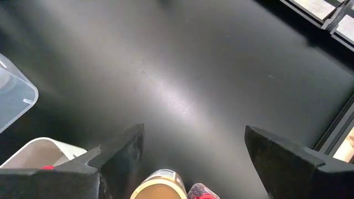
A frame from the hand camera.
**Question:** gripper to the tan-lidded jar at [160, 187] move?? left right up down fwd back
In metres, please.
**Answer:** Left: 0.030 m / down: 0.080 m / forward: 0.033 m.

